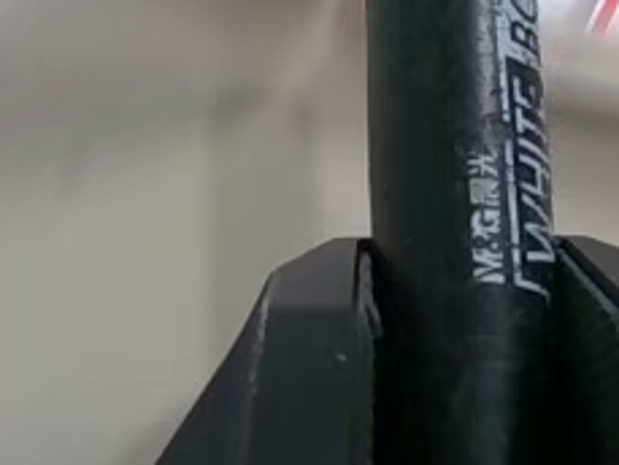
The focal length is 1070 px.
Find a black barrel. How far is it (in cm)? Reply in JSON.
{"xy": [463, 239], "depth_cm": 9.1}
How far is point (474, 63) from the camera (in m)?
0.101
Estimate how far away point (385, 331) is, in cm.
9.0
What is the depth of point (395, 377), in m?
0.087
